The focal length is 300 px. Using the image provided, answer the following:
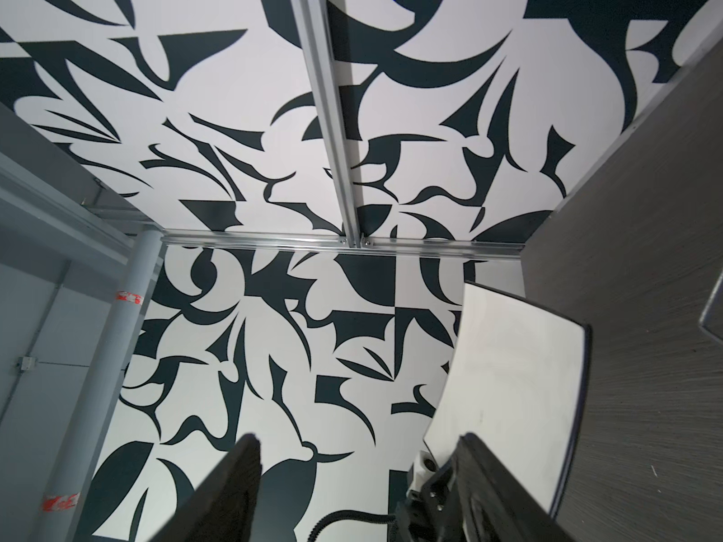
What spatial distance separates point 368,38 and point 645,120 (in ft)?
1.152

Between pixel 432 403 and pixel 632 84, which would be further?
pixel 432 403

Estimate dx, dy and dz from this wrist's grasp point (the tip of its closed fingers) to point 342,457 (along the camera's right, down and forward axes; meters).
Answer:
(-0.039, 0.318, 0.542)

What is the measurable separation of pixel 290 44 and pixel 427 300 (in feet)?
1.826

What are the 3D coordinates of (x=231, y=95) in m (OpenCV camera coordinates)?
(-0.189, -0.238, 0.442)

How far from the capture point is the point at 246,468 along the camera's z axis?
7.8cm

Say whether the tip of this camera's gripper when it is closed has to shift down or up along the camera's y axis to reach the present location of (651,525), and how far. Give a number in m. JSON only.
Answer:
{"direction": "down", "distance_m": 0.217}

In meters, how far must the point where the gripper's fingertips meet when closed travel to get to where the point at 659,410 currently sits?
0.425

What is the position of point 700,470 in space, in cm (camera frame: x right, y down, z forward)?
(32.7, 18.0, 29.2)

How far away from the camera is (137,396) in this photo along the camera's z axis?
704 millimetres

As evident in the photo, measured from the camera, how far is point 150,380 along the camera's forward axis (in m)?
0.714

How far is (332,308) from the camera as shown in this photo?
29.60 inches

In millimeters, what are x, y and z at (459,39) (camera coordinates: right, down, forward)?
(114, -254, 359)

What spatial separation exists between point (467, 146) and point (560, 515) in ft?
1.972

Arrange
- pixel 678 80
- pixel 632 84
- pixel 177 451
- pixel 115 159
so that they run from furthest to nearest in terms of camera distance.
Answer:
pixel 177 451, pixel 115 159, pixel 632 84, pixel 678 80

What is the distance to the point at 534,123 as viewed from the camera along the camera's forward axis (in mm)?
448

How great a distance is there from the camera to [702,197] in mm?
305

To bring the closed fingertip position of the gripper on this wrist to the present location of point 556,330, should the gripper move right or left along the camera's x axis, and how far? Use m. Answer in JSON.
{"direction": "right", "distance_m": 0.137}

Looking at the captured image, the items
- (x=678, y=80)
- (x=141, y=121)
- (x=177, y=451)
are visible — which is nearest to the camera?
(x=678, y=80)

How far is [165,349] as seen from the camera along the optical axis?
738 millimetres

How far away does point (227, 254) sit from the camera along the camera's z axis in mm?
823

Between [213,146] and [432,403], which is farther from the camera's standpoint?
[432,403]

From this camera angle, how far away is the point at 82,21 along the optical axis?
0.362 m

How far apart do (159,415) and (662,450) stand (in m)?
0.876

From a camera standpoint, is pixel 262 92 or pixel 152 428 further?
pixel 152 428

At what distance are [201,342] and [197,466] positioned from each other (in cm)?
25.2

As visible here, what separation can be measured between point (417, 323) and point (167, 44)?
0.641 meters
